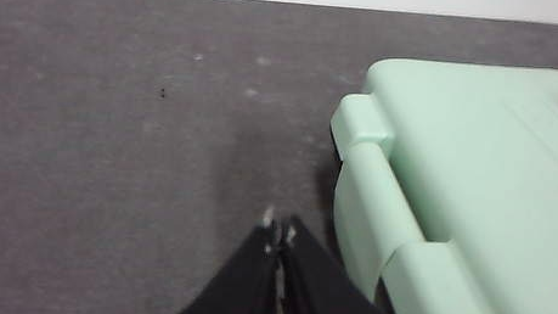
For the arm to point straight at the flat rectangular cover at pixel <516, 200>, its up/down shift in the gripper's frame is 4.9 cm down.
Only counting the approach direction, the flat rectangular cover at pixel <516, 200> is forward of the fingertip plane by 9.0 cm.
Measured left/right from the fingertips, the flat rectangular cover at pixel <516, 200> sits 9.9 cm right.
